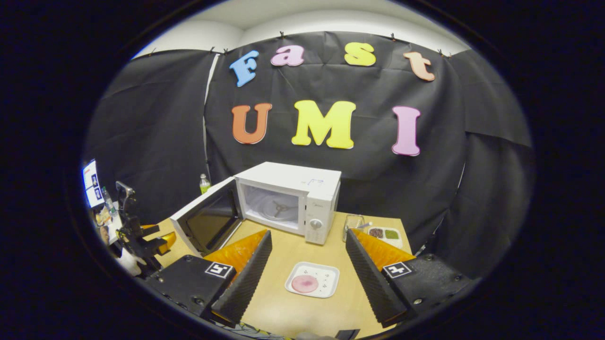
Q: Give the depth of pixel (193, 85) relative to the camera. Use millimeters. Answer in a sentence.
A: In this image, the depth of pixel (193, 85) is roughly 665 millimetres.
Q: Report the depth value at pixel (326, 131). Use millimeters. Answer in a sentence.
A: The camera sees pixel (326, 131) at a depth of 802 millimetres.
Q: Does pixel (225, 174) or pixel (280, 286) sit farther from the camera? Answer in a sentence.
A: Of pixel (225, 174) and pixel (280, 286), the one sitting further away is pixel (225, 174).
